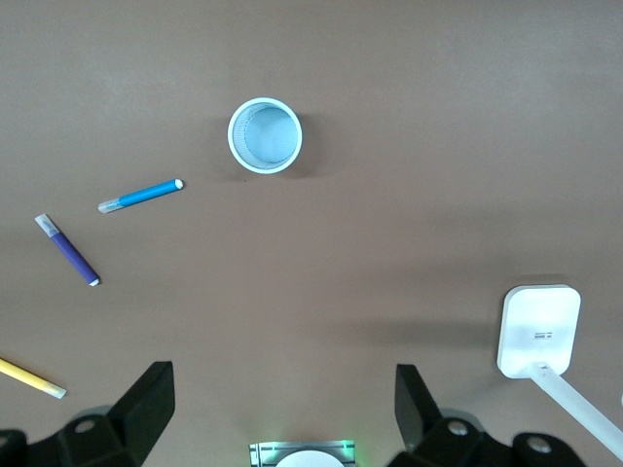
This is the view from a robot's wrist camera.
**Question:** How far into the scene is the blue cup at (x=266, y=135), counting from the camera? A rough figure will do. Reply in plain English.
**Answer:** The camera is separated from the blue cup at (x=266, y=135) by 548mm.

**Question:** what is distance of point (x=426, y=73) to the camera
A rough figure will do. Reply in plain English.
**Answer:** The camera is separated from point (x=426, y=73) by 530mm.

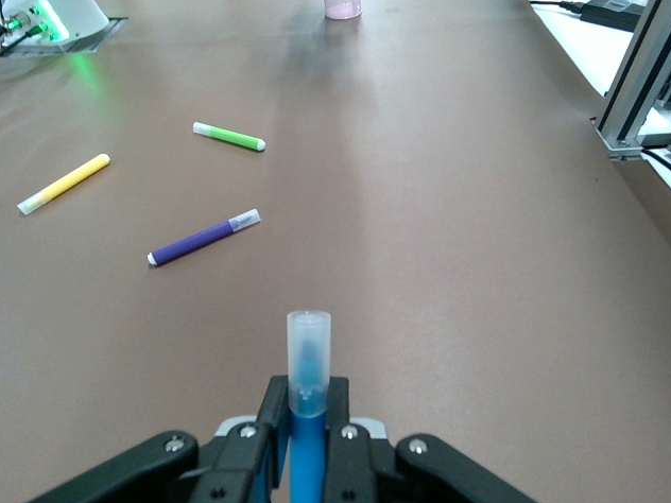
**Question:** How far into the scene is the blue marker at (x=308, y=448), counting from the camera? A rough figure will do. Reply in plain English.
**Answer:** The camera is separated from the blue marker at (x=308, y=448) by 141mm.

**Question:** what is distance of point (x=472, y=443) to the camera
A rough figure will do. Reply in plain English.
**Answer:** The camera is separated from point (x=472, y=443) by 308mm.

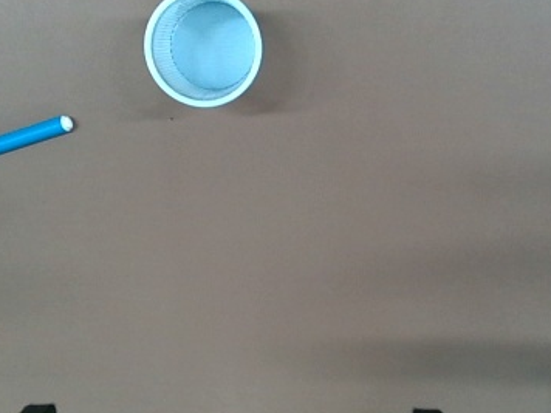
**Question:** How far into the scene is the cup at (x=203, y=47), counting from the camera? A rough figure will do. Reply in plain English.
**Answer:** The camera is separated from the cup at (x=203, y=47) by 548mm.

**Question:** what is distance of point (x=88, y=25) to the camera
A rough figure will do. Reply in plain English.
**Answer:** The camera is separated from point (x=88, y=25) by 546mm.

